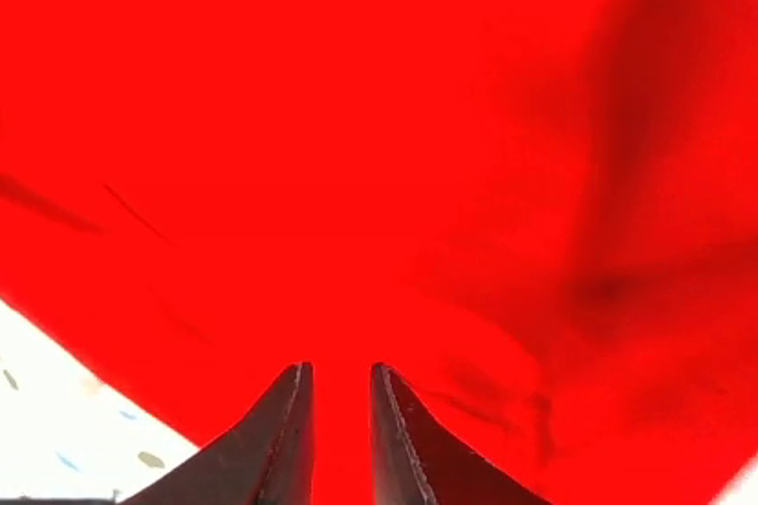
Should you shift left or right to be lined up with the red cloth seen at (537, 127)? That's right.
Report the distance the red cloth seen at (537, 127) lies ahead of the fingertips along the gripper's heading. That'd be 0.038 meters.
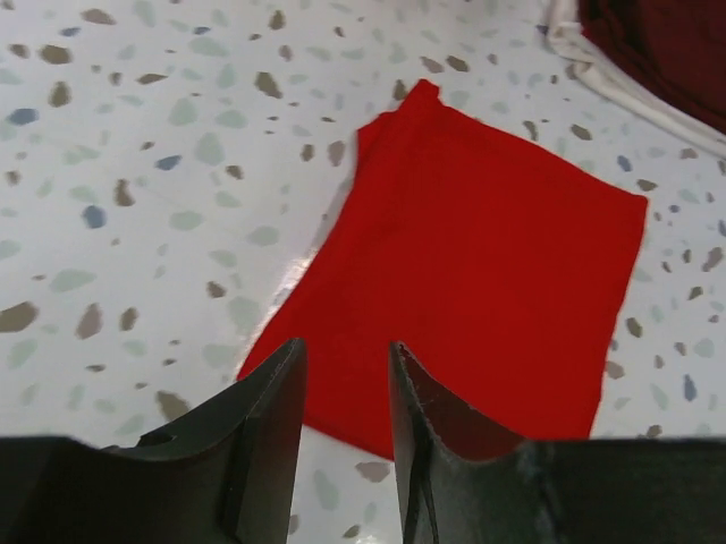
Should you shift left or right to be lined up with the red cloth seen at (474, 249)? That's right.
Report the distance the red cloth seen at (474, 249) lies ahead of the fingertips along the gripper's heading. That'd be 0.142 meters.
